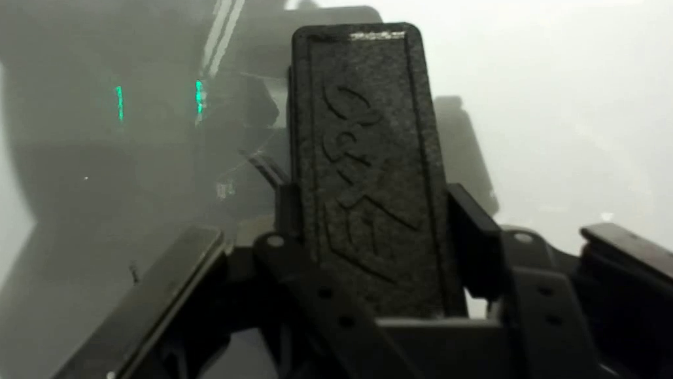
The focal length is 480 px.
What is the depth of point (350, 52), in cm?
18.4
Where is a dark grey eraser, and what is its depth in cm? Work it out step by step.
Pixel: (364, 140)
Opposite edges: (296, 184), (441, 161)
Size in the image = sqrt((441 - 296)^2 + (184 - 161)^2) = 147 px
Actual size: about 5.1 cm
Distance = focal length * actual size / size in the image = 480 * 5.1 / 147 = 16.7 cm
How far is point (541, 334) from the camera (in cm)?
8.3
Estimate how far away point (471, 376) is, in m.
0.082
